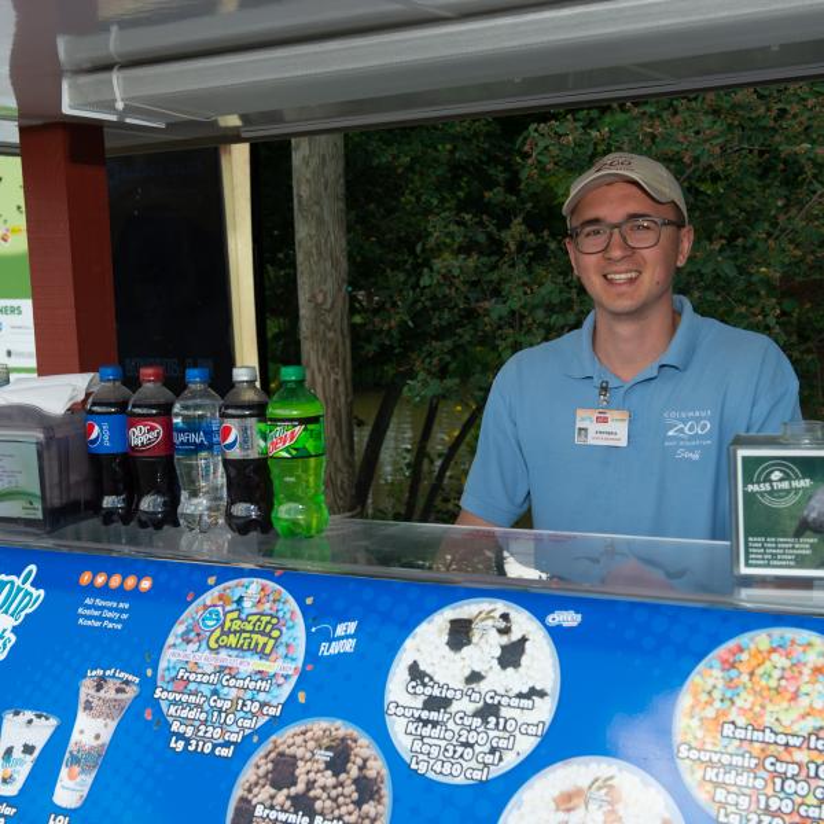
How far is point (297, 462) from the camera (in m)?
2.115
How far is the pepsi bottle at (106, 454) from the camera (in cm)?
232.0
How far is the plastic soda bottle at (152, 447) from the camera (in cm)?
226.8
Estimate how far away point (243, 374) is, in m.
2.197
